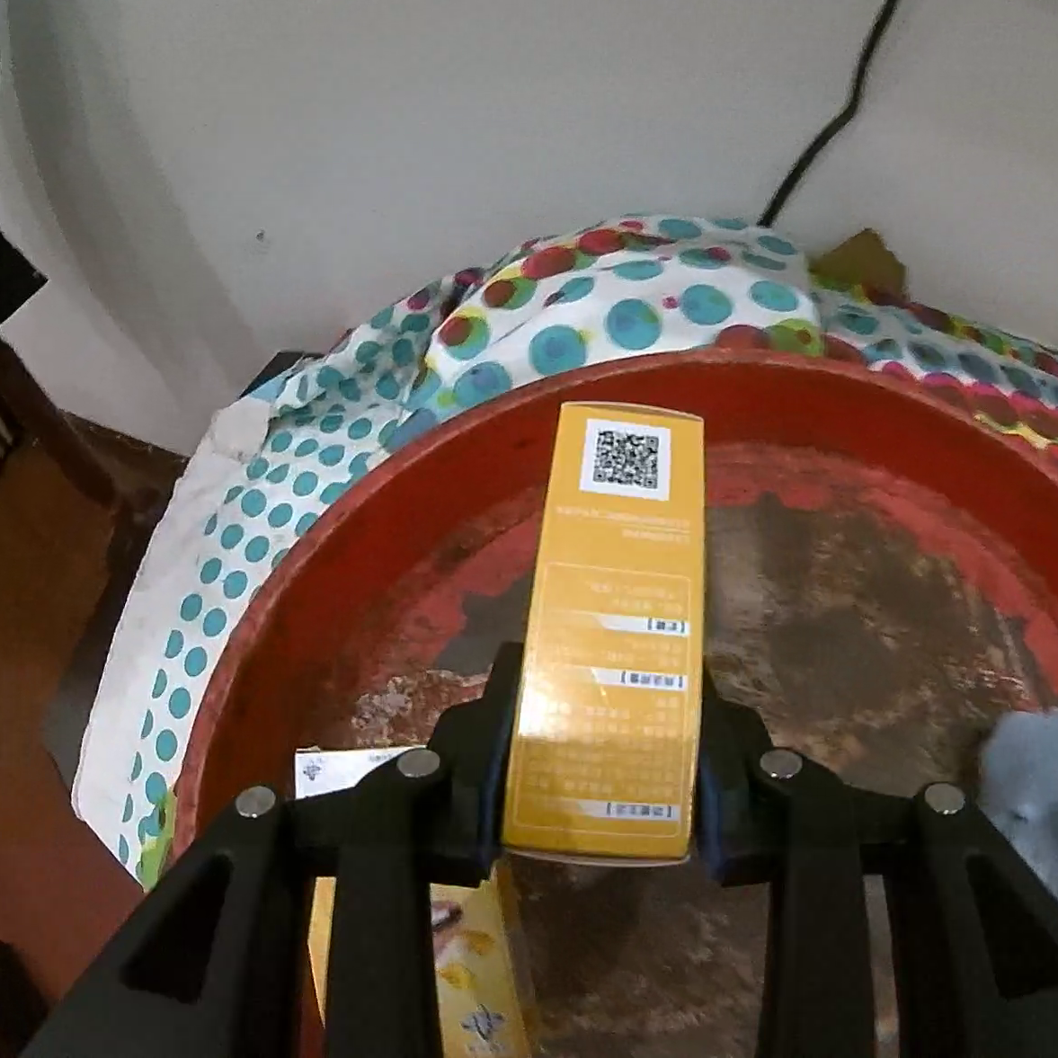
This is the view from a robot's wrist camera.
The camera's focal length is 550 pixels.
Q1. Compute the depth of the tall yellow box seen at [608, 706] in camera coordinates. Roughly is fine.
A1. Approximately 0.09 m

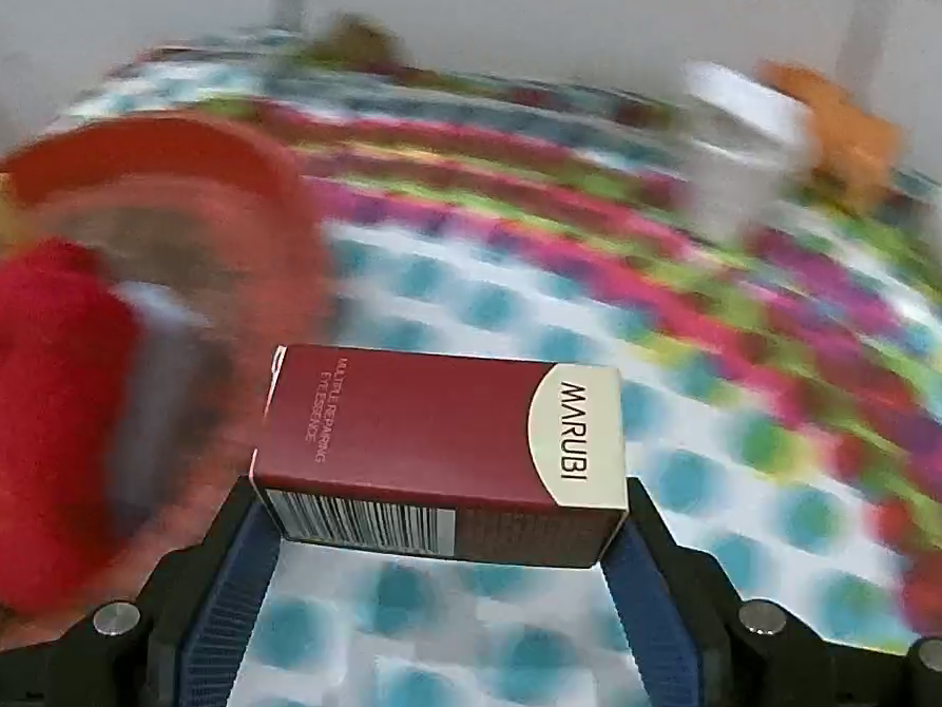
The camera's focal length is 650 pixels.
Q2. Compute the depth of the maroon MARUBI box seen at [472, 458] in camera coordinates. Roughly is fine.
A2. Approximately 0.10 m

